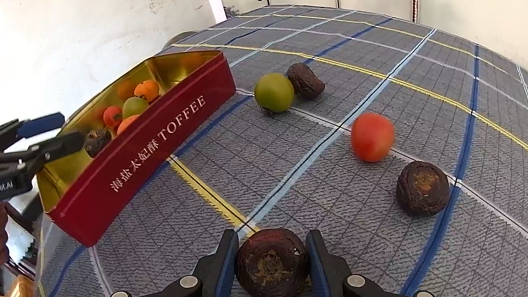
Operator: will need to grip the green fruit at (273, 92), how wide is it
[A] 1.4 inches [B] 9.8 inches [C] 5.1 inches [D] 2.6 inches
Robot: A
